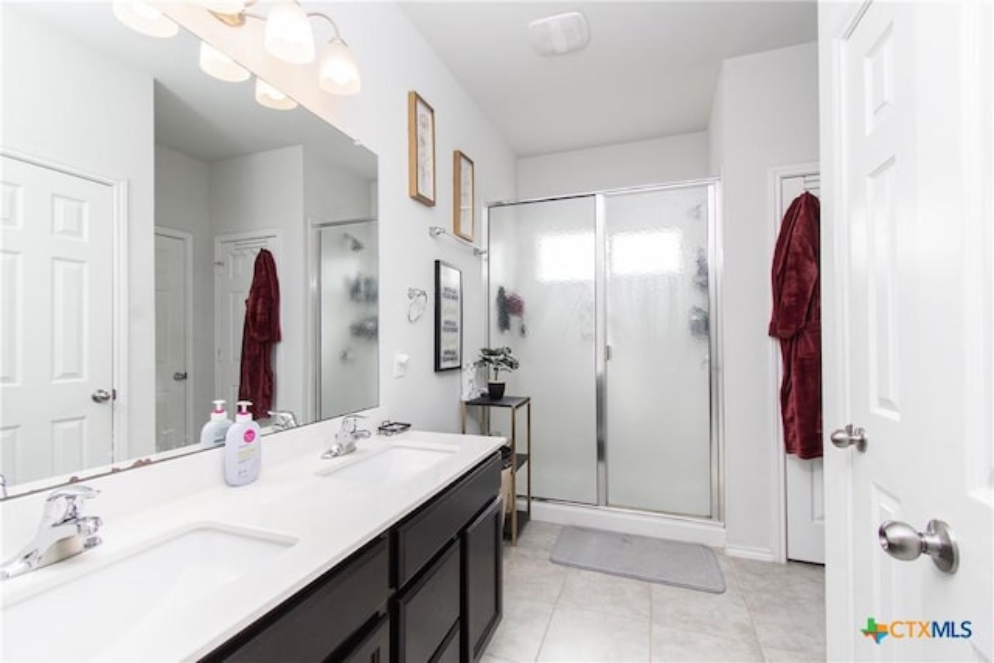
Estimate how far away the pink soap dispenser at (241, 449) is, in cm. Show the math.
Endpoints: (241, 401), (241, 485)
True size ≈ 22.5 cm
Size in pixels = 485 - 401 = 84 px
Focal length ≈ 420 px
Distance = focal length * true size / size in pixels = 420 * 22.5 / 84 = 112.5 cm
